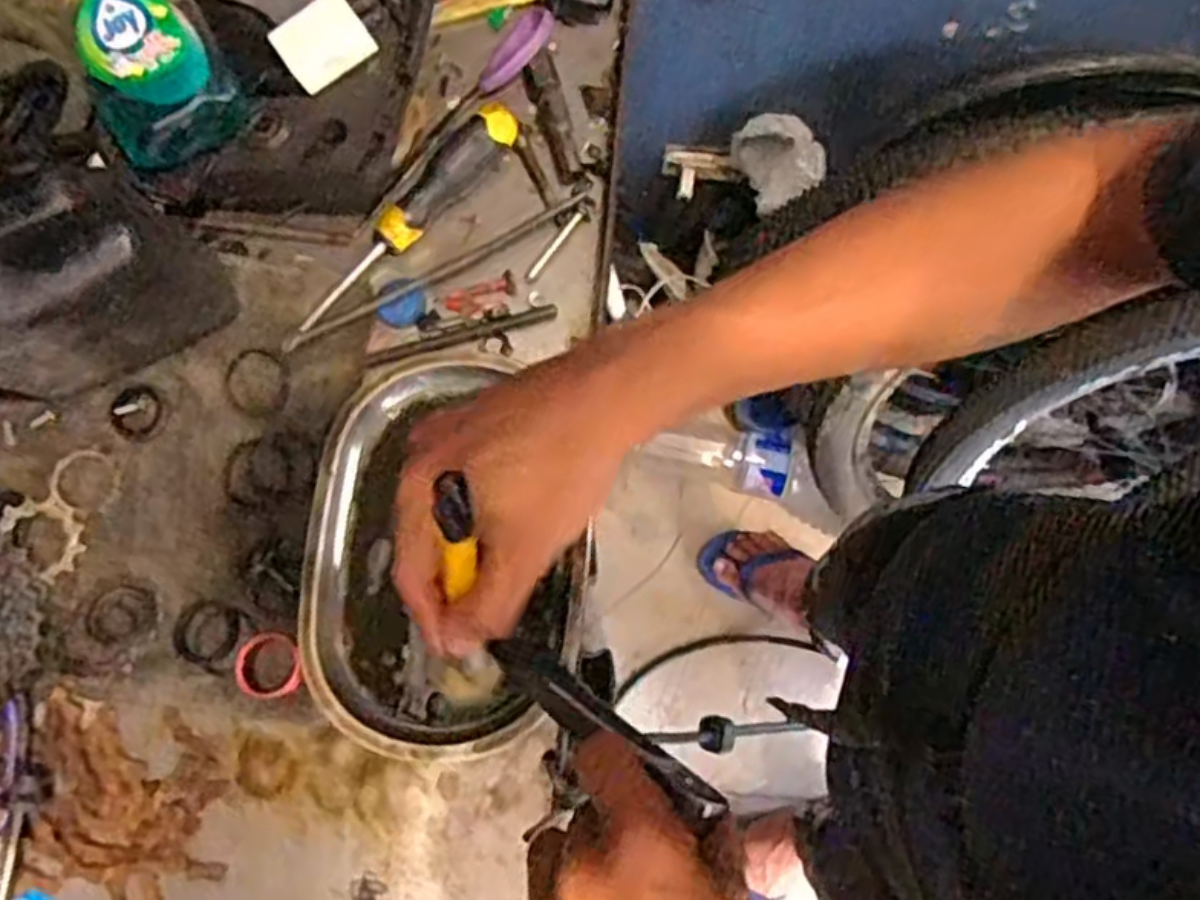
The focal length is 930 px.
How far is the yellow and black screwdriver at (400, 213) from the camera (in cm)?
58.3
